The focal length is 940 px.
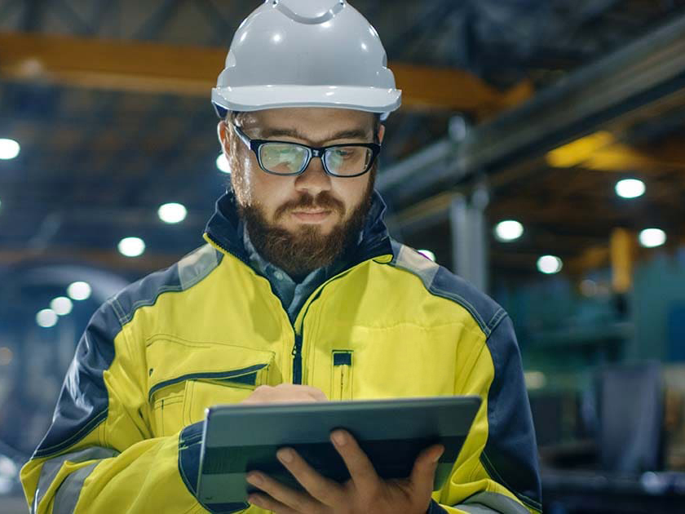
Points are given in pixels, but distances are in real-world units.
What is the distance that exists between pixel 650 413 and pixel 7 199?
1044 centimetres

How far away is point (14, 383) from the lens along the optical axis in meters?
11.4

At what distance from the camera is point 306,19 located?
145 centimetres

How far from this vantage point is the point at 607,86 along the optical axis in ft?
19.2

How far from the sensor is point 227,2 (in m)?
8.48

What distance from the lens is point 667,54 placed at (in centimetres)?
525

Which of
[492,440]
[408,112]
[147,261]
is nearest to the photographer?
[492,440]

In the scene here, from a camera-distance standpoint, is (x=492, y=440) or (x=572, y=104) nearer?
(x=492, y=440)

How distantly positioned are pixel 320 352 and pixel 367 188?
0.85ft

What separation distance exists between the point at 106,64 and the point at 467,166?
9.67ft

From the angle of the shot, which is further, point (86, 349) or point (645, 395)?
point (645, 395)

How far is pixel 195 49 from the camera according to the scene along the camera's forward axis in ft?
23.1

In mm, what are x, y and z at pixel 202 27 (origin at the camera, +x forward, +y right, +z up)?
(8632, -1290, 2117)

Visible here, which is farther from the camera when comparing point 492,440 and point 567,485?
point 567,485

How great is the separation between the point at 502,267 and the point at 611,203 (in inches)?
43.9

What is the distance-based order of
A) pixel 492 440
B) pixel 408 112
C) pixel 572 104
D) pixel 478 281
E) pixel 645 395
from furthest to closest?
1. pixel 408 112
2. pixel 478 281
3. pixel 572 104
4. pixel 645 395
5. pixel 492 440

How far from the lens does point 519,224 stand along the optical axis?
896 centimetres

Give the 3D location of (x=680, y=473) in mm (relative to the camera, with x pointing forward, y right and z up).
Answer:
(4900, 1729, -1109)

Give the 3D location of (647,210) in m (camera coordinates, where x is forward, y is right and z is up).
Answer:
(8.41, 2.68, 0.41)

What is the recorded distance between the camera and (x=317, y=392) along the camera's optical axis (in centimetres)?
116

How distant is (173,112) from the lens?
36.1ft

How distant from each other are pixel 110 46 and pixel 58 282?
17.0 ft

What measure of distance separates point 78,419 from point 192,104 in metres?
9.85
